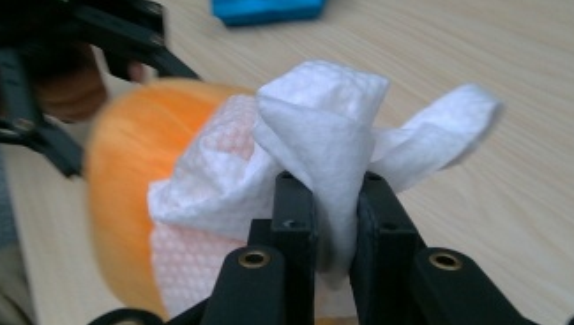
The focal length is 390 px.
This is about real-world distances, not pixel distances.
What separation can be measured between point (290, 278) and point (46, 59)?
208 mm

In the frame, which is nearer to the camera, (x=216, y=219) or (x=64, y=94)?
(x=216, y=219)

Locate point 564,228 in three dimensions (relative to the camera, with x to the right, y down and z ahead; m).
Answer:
(0.148, 0.035, 0.201)

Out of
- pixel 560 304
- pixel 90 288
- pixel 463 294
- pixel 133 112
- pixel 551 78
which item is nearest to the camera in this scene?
pixel 463 294

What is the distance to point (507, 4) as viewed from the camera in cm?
34.7

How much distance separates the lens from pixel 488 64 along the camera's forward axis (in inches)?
11.74

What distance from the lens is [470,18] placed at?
344mm

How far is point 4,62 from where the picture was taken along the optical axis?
188 mm

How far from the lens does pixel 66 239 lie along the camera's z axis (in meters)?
0.26

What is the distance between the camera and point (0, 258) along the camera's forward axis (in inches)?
14.40

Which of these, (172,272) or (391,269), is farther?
(172,272)

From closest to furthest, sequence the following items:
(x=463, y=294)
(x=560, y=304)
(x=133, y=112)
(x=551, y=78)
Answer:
(x=463, y=294) < (x=133, y=112) < (x=560, y=304) < (x=551, y=78)

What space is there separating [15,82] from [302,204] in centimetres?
17.5

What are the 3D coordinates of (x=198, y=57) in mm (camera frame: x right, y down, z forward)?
(-87, -103, 380)

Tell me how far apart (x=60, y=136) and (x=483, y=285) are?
0.18m

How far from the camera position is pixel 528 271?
190 millimetres

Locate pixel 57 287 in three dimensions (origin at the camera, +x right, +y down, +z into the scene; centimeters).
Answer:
(-14.0, 7.6, 23.2)

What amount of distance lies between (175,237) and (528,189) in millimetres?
208

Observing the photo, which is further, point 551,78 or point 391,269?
point 551,78

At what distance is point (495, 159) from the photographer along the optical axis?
9.39 inches

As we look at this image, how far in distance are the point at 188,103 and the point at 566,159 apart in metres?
0.23

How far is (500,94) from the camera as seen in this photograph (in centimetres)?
27.5

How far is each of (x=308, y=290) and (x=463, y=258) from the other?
0.096 ft
